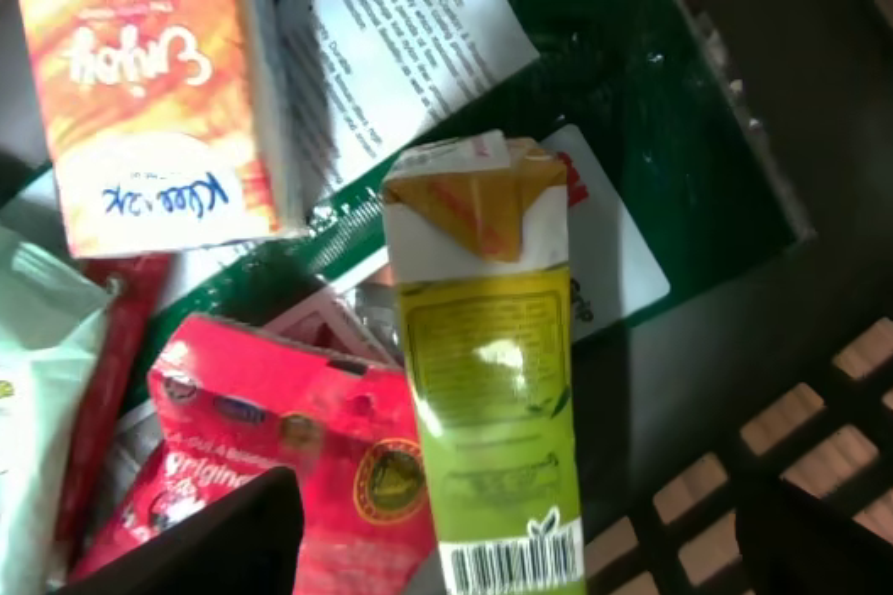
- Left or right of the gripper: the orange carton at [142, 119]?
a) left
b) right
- a)
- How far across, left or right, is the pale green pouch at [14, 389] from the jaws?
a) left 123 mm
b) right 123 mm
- a)
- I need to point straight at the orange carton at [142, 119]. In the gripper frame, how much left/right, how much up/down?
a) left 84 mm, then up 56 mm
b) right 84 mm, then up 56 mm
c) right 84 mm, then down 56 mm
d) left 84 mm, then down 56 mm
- a)
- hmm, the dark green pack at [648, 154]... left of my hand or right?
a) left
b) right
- b)
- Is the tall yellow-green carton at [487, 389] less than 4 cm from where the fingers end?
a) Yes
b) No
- a)
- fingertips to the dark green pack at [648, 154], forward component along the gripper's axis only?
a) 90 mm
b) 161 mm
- a)
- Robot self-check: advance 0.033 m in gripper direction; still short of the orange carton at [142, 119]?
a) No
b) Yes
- b)
